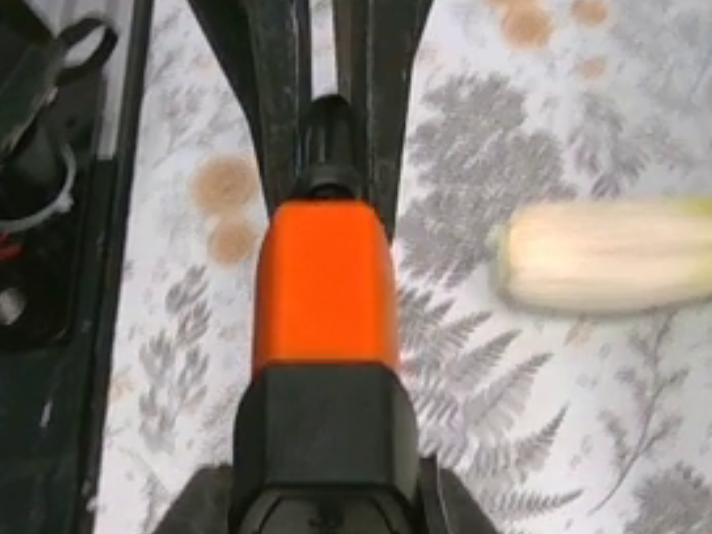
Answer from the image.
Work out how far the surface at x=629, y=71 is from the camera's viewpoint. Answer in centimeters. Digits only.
59.9
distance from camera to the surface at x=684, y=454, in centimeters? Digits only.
47.3
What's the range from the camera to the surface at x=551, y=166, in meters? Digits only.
0.570
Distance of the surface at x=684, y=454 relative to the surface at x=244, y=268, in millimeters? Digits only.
244
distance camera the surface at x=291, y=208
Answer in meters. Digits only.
0.135
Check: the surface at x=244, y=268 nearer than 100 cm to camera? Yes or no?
yes
